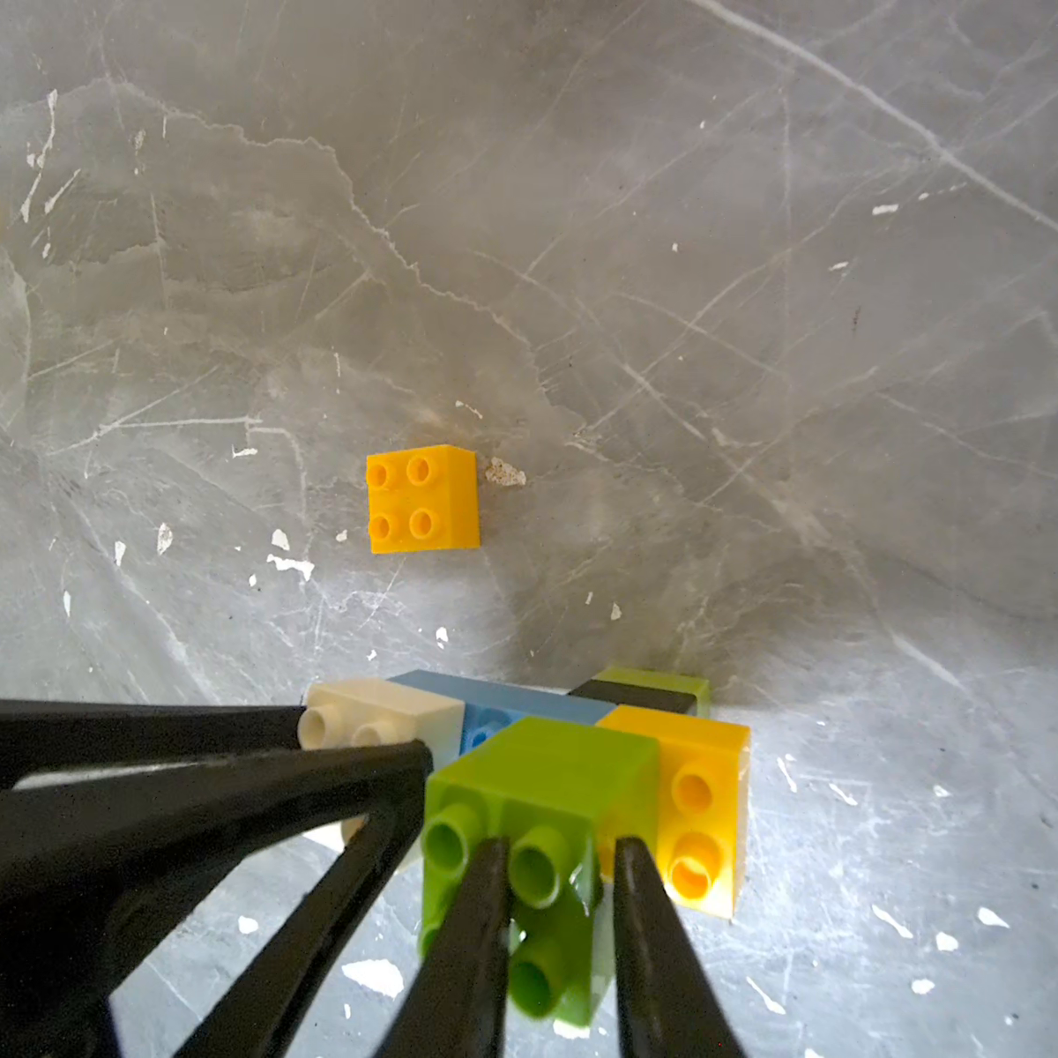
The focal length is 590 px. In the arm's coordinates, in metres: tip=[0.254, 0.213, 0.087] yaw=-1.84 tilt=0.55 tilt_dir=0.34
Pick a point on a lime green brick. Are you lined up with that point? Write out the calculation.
Lime green brick: pixel (689, 685)
Where the gripper would land: (559, 867)
Gap right in the picture ≈ 0.011 m
Gap up in the picture ≈ 0.009 m
Picture right, in the arm's axes = (cos(yaw), sin(yaw)) = (cos(-1.84), sin(-1.84)) = (-0.266, -0.964)
Picture up, in the arm's axes = (-sin(yaw), cos(yaw)) = (0.964, -0.266)
Move = gap right * picture right + gap up * picture up = 0.011 * (-0.266, -0.964) + 0.009 * (0.964, -0.266) = (0.006, -0.013) m
Goal = tip + move = (0.254, 0.213) + (0.006, -0.013) = (0.260, 0.200) m
Length of the move = sqrt(0.006^2 + (-0.013)^2) = 0.014 m
Lined up (within 0.02 m)? 0.014 < 0.02, so yes
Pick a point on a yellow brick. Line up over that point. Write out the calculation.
Yellow brick: pixel (424, 501)
Where the gripper would land: (559, 867)
Gap right in the picture ≈ -0.068 m
Gap up in the picture ≈ 0.057 m
Picture right, in the arm's axes = (cos(yaw), sin(yaw)) = (cos(-1.84), sin(-1.84)) = (-0.266, -0.964)
Picture up, in the arm's axes = (-sin(yaw), cos(yaw)) = (0.964, -0.266)
Move = gap right * picture right + gap up * picture up = -0.068 * (-0.266, -0.964) + 0.057 * (0.964, -0.266) = (0.073, 0.050) m
Goal = tip + move = (0.254, 0.213) + (0.073, 0.050) = (0.327, 0.263) m
Length of the move = sqrt(0.073^2 + 0.050^2) = 0.088 m
Lined up before moving (within 0.02 m)? 0.088 >= 0.02, so no
